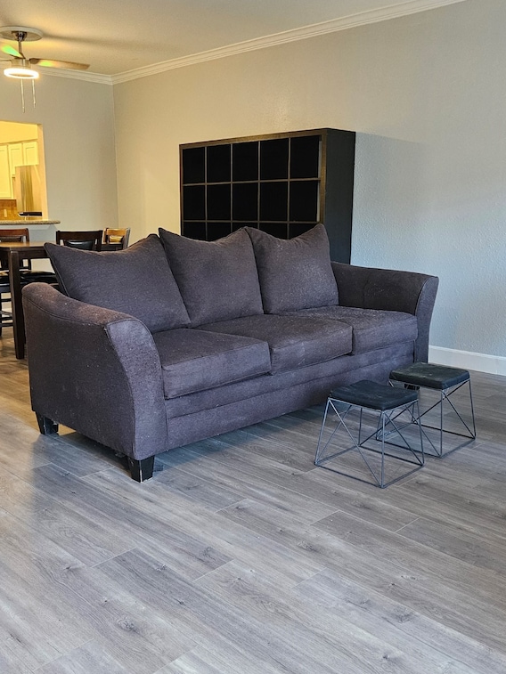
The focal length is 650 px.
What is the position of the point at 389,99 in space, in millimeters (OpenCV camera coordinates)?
(1056, -1837, 5027)

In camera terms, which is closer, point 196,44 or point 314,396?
point 314,396

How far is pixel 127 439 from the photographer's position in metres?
2.76

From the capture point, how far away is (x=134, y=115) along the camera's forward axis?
718 centimetres

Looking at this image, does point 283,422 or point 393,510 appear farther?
point 283,422

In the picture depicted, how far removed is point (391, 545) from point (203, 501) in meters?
0.77

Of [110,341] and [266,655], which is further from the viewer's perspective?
[110,341]

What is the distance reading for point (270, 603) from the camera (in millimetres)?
1923

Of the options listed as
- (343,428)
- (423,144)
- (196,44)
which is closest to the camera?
(343,428)

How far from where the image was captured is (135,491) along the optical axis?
2706 mm

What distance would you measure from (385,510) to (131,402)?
1.12m

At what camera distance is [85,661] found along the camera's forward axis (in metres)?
1.66

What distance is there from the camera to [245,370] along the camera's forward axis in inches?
123

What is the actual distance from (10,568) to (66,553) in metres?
0.18

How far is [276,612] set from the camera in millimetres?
1881

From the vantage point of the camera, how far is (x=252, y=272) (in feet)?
13.3

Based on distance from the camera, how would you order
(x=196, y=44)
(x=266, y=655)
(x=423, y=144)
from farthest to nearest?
(x=196, y=44) → (x=423, y=144) → (x=266, y=655)

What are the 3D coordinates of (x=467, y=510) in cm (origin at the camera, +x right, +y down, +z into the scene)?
(84, 68, 253)

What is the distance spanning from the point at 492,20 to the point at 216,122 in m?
2.78

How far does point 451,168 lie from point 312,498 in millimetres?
3100

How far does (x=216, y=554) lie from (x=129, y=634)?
1.57 ft

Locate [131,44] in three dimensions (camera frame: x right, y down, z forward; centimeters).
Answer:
(-111, -266, 589)

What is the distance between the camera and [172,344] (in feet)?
10.3
